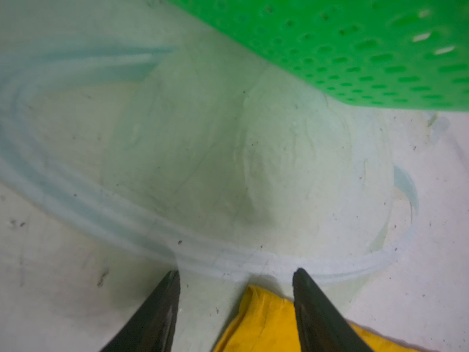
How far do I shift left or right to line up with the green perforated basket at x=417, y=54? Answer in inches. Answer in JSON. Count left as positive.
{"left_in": -2.1}
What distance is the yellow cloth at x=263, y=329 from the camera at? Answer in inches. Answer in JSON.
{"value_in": 4.6}
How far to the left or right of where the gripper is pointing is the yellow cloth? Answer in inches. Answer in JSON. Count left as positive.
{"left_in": -0.6}
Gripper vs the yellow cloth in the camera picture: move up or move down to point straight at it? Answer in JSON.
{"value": "down"}
